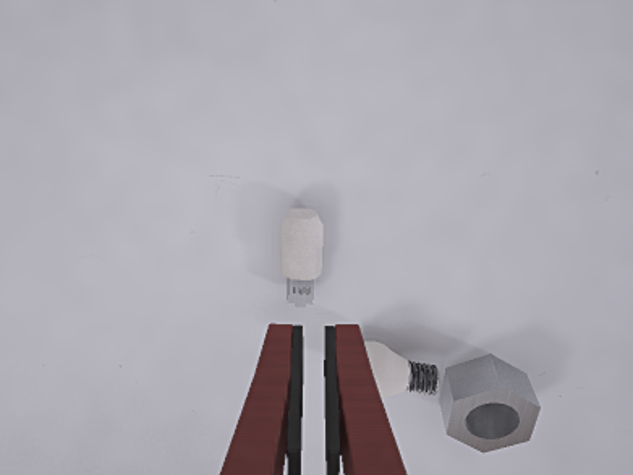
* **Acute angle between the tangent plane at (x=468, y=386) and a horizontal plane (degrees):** 89
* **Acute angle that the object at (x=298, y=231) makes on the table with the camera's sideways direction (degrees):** 88
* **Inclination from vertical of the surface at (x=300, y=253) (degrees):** 90
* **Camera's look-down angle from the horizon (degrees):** 58
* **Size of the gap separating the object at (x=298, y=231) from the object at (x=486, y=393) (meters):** 0.077
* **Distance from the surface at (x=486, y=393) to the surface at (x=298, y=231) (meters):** 0.113
